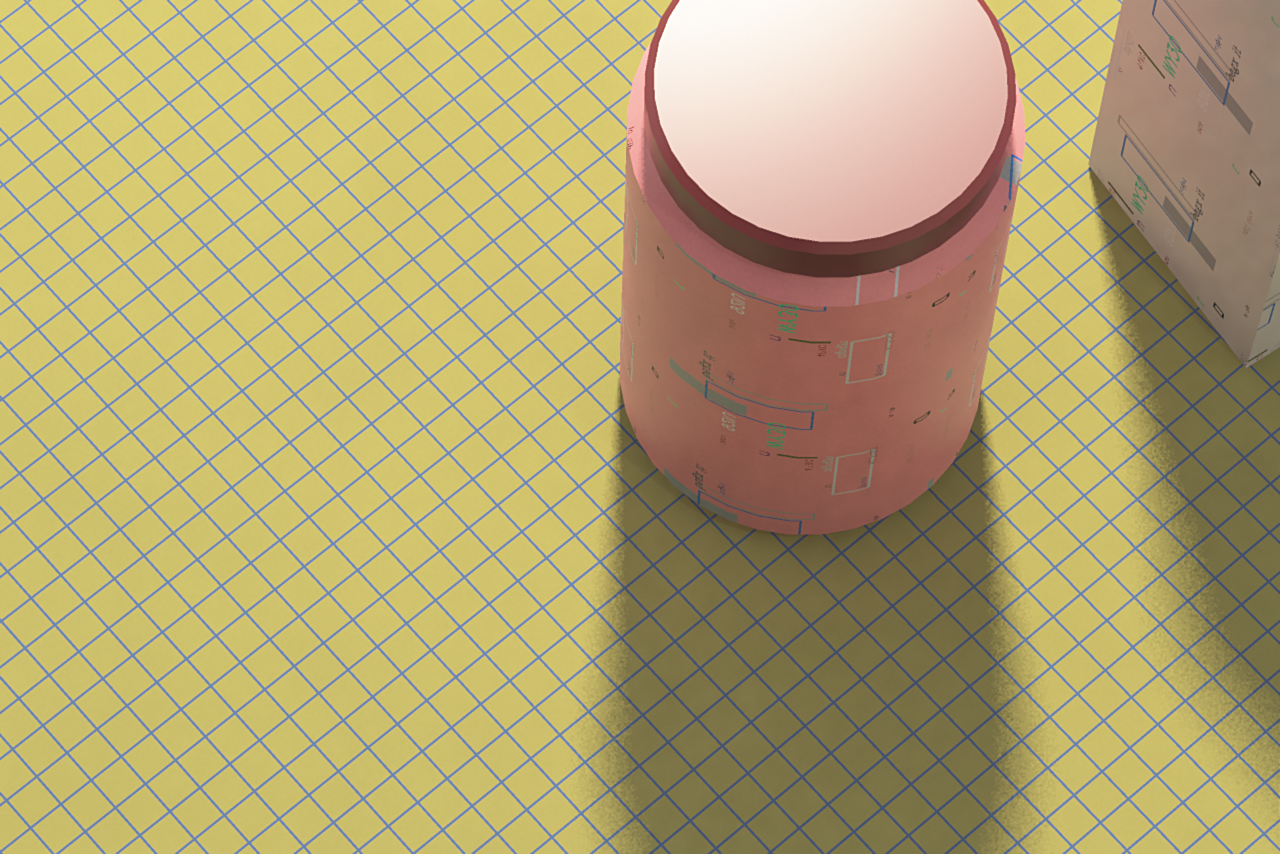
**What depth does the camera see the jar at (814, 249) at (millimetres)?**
1081

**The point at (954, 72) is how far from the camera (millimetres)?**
1097

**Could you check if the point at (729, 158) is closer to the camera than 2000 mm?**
yes

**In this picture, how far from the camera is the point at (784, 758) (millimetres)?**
1193

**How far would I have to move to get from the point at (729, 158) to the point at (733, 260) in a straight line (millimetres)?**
23

